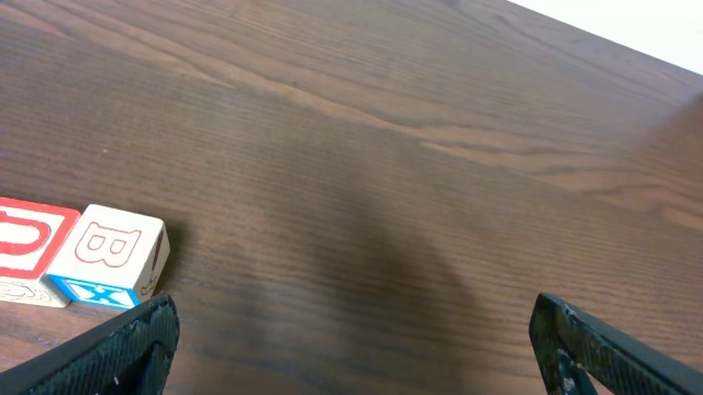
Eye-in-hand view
When pixel <207, 248> and pixel <565, 331> are compared by distance to the camera, the closer is pixel <565, 331>.
In camera coordinates, pixel <105, 365> has a depth of 69 mm.
Seen from the camera, pixel <357, 240> lies at a depth of 204 mm.
The camera sees pixel <105, 249> at a depth of 135 mm.
Pixel <105, 365> and pixel <357, 240> are 145 mm apart.
